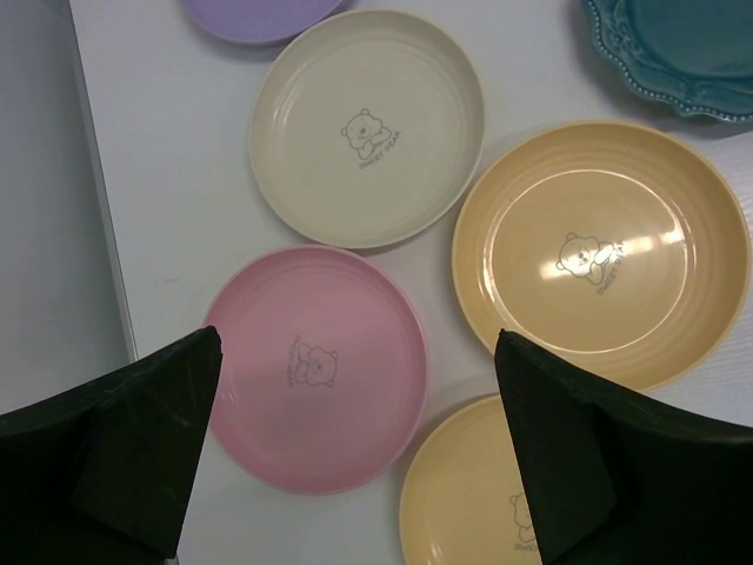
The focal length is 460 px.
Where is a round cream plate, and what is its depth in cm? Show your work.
Location: (367, 132)
Edge pixels: (250, 129), (482, 129)
Size in pixels = 482 - 250 = 232 px
Actual size ≈ 19.8 cm
Distance from the camera = focal length * actual size / size in pixels = 460 * 19.8 / 232 = 39.3 cm
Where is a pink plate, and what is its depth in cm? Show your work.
Location: (320, 403)
Edge pixels: (310, 246), (326, 492)
Size in pixels = sqrt((326 - 310)^2 + (492 - 246)^2) = 247 px
Actual size ≈ 19.8 cm
Distance from the camera = focal length * actual size / size in pixels = 460 * 19.8 / 247 = 36.9 cm
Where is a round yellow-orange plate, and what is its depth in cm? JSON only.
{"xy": [464, 509], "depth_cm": 35.5}
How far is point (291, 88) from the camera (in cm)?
40.6
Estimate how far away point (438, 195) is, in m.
0.374
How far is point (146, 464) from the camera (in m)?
0.100
